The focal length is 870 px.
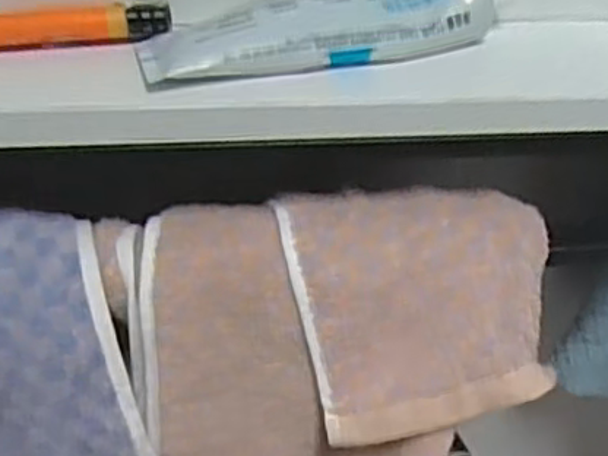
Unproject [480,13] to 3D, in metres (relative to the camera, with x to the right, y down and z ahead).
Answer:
(0.075, -0.091, 0.366)

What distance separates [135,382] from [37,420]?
4.2 cm

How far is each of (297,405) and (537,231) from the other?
129 mm

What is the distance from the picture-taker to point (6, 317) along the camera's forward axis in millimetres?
346

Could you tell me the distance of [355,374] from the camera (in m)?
0.357

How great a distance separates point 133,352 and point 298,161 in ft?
0.492

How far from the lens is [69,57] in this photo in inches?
14.28

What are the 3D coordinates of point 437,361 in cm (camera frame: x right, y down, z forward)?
(5.4, 5.4, 34.8)

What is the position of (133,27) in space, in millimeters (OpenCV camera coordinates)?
(-70, -83, 367)

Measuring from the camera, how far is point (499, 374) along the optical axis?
0.339 m

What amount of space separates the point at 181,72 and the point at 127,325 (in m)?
0.106

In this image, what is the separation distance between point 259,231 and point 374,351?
68mm

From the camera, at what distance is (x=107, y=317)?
35.3 centimetres

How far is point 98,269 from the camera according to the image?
354mm

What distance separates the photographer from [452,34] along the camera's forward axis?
0.357m

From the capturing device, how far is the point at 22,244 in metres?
0.352

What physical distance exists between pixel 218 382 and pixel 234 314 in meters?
0.033

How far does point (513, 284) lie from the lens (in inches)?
13.73
